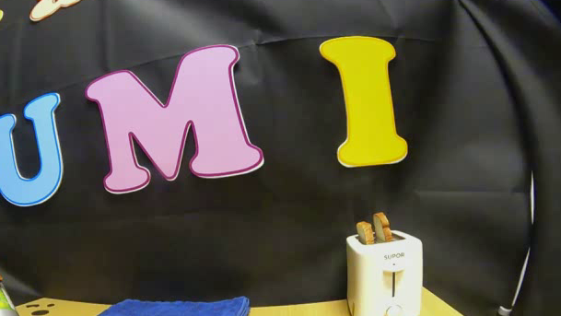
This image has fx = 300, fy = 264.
measured depth of the surface at <426, 129> ... 610 mm
the white toaster at <385, 278> distance to camera ... 429 mm
camera range to the surface at <342, 314> ... 521 mm
Euclidean the white toaster at <385, 278>–the surface at <108, 147> ... 674 mm
